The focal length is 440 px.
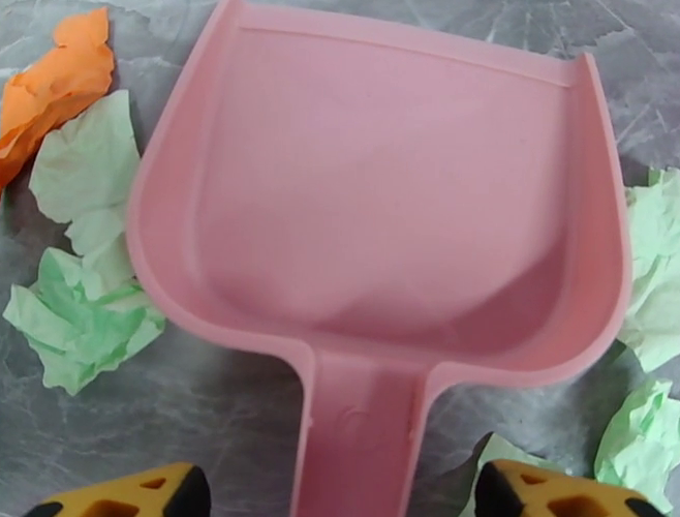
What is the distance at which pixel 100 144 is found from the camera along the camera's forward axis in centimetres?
13.7

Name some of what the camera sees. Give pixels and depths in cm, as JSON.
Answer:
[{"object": "pink dustpan", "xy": [377, 206], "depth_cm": 13.3}]

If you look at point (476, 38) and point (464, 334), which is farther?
point (476, 38)

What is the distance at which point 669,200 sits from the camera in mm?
125

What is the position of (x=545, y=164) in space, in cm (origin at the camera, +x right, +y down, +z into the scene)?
(7.0, -3.2, 13.5)

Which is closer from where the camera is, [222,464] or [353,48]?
[222,464]

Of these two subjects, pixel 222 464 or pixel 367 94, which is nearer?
pixel 222 464

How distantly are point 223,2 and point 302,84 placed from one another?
0.052 meters

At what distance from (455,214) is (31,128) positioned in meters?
0.151

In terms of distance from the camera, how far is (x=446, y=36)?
14.7cm

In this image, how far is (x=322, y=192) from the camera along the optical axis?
0.134 m

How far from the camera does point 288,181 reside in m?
0.135

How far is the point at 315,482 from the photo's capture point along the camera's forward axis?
83mm

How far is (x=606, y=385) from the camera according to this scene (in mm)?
119

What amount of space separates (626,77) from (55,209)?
23.2cm

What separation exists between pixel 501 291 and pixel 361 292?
4.3 cm

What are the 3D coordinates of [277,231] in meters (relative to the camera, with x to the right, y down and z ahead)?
(-0.019, -0.008, 0.131)

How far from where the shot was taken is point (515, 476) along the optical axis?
0.254 feet
